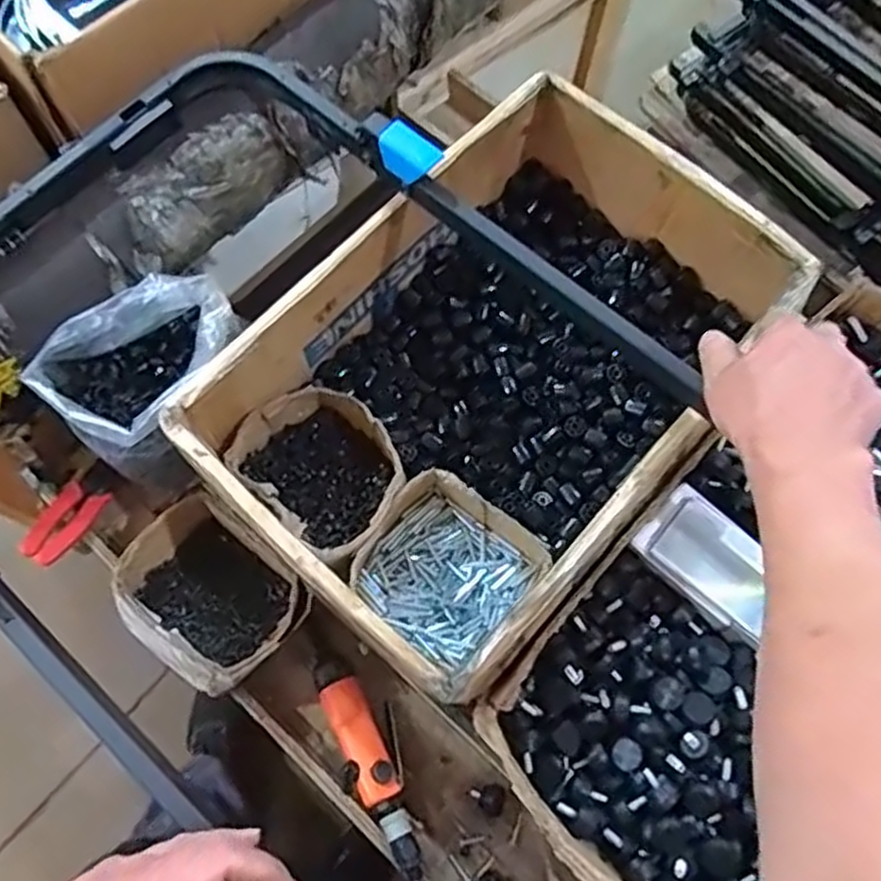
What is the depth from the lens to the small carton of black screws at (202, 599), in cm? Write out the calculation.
Opposite edges: (142, 530), (272, 655)
True size across the view ≈ 17.9 cm
Size in pixels = √((272 − 142)² + (655 − 530)²) = 180 px
Focal length ≈ 740 px
Depth = focal length × true size / size in pixels = 740 × 17.9 / 180 = 73.6 cm
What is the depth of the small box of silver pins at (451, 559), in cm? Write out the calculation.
Opposite edges: (498, 508), (396, 633)
True size across the view ≈ 15.5 cm
Size in pixels = √((498 − 396)² + (633 − 508)²) = 161 px
Depth = focal length × true size / size in pixels = 740 × 15.5 / 161 = 71.2 cm
